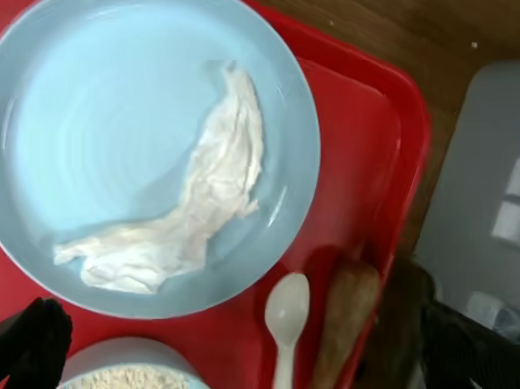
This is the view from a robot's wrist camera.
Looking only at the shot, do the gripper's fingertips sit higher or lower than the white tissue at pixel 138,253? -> lower
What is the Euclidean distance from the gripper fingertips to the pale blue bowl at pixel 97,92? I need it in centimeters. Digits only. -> 15.1
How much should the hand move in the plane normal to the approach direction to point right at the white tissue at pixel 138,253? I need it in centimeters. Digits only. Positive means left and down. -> 6.1, 5.6
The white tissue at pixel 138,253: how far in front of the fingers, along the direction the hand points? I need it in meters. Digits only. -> 0.104
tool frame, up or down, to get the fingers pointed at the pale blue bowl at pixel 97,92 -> up
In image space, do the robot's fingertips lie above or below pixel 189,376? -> above
